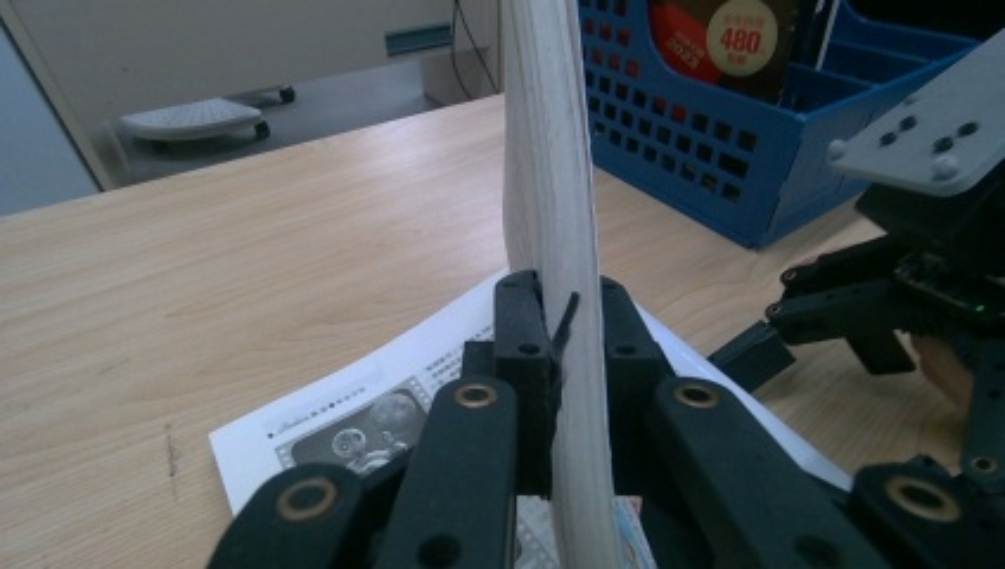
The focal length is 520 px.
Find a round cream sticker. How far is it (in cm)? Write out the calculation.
Pixel: (740, 39)
Edge pixels: (707, 37), (776, 37)
Size in the image = 776 − 707 = 69 px
Actual size ≈ 3.9 cm
Distance = focal length × actual size / size in the image = 520 × 3.9 / 69 = 29.4 cm
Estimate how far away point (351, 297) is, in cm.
29.9
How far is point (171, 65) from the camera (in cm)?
120.9
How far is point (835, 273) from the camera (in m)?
0.23
